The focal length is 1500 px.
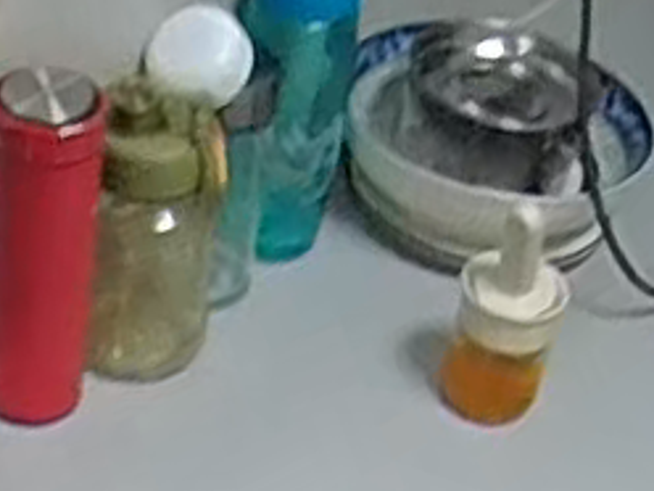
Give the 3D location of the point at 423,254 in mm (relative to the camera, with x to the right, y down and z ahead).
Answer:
(69, 7, 1073)

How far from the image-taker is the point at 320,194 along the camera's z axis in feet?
3.439

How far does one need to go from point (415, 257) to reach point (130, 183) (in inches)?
11.23

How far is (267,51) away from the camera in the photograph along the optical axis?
0.933 meters

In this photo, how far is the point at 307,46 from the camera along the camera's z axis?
963mm

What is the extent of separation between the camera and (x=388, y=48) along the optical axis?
1.118 meters

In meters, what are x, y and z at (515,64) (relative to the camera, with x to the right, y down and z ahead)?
(0.139, -0.133, 1.112)

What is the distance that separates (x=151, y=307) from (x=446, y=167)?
0.240 metres

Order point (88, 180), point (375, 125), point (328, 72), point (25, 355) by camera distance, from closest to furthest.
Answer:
point (88, 180) → point (25, 355) → point (328, 72) → point (375, 125)

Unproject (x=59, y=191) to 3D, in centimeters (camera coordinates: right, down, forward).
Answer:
(-14.5, -2.9, 80.5)

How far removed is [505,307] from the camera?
2.996 feet

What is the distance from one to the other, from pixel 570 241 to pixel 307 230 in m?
0.183

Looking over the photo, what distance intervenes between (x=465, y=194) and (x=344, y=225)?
112mm

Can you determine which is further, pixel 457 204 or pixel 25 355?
pixel 457 204

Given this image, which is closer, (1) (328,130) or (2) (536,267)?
(2) (536,267)

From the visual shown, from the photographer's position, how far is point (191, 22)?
907 mm

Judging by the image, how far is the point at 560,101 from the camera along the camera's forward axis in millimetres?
1064

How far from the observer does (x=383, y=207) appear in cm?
108.4

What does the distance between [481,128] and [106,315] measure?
11.84 inches

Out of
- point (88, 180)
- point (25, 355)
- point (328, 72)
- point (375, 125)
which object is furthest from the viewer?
point (375, 125)

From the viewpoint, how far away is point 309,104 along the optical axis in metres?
0.985

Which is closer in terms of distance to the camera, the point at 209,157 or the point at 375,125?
the point at 209,157

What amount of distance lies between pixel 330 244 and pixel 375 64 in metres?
0.148
